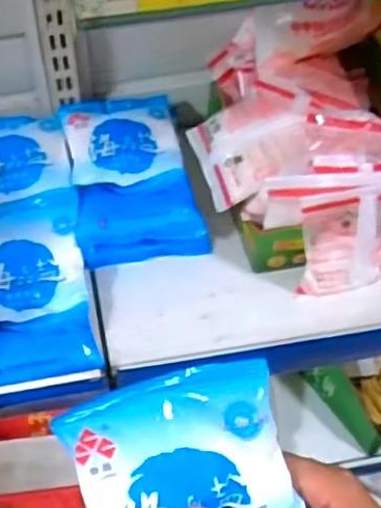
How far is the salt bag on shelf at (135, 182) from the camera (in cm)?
64.0
